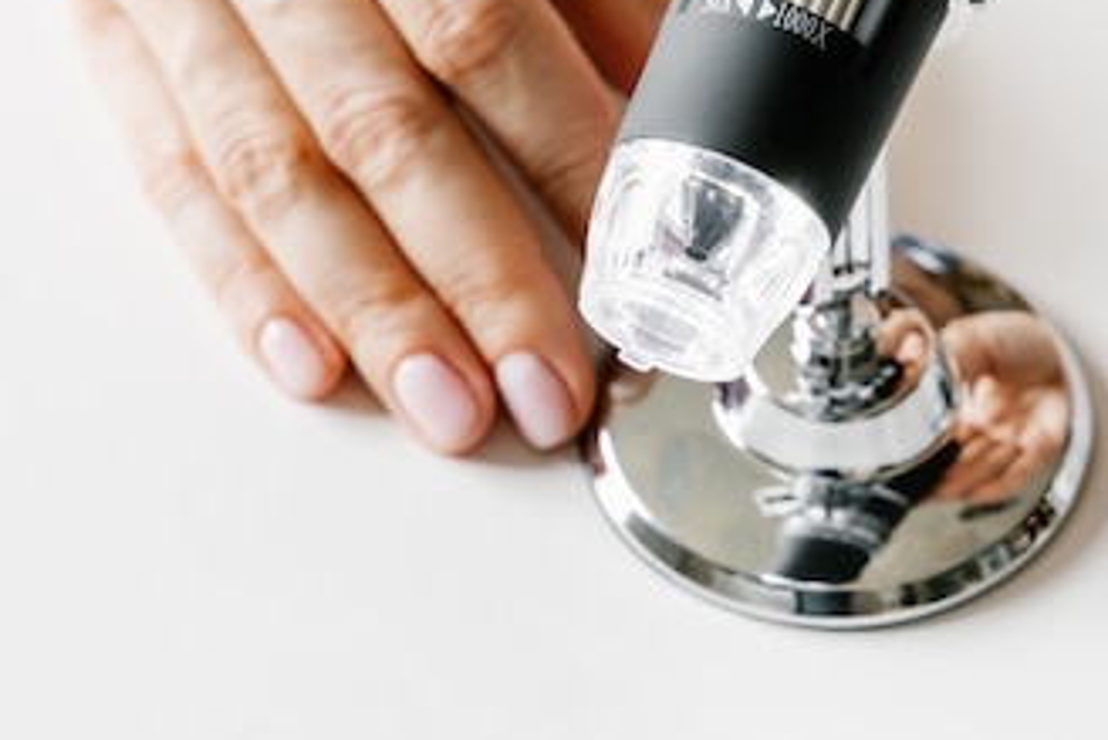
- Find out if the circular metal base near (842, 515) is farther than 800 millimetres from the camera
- No
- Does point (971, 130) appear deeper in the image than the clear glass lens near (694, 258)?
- Yes
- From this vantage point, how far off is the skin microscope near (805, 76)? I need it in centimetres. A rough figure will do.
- Estimated at 53 centimetres.
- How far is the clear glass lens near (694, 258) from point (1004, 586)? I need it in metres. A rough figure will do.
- Somewhere around 0.09 metres.
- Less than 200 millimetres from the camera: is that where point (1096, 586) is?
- No
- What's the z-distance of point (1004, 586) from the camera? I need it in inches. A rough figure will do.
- About 23 inches from the camera.
